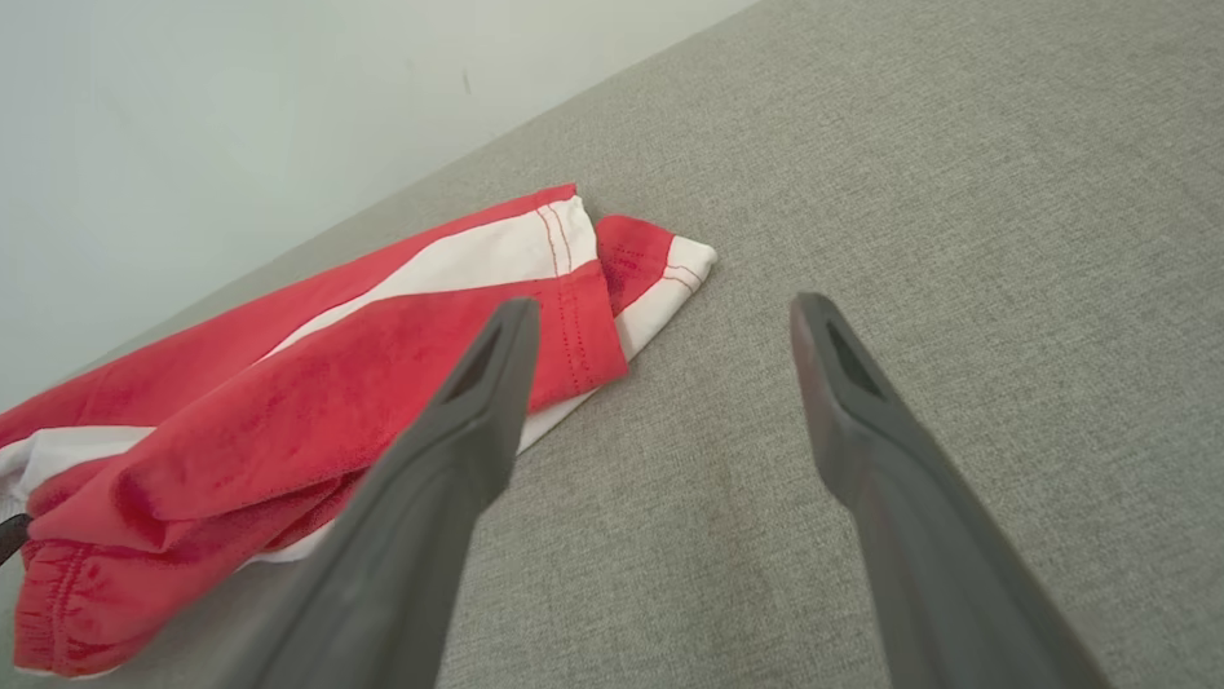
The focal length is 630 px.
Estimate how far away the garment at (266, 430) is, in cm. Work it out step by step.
Real span ≈ 23.5 cm
Opposite edges: (24, 558), (654, 226)
Span in pixels = √((654 − 24)² + (558 − 226)²) = 712 px
Distance from the camera = focal length × real span ÷ span in pixels = 630 × 23.5 ÷ 712 = 20.8 cm
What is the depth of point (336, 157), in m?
0.599
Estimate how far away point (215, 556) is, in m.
0.203
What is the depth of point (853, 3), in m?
0.340
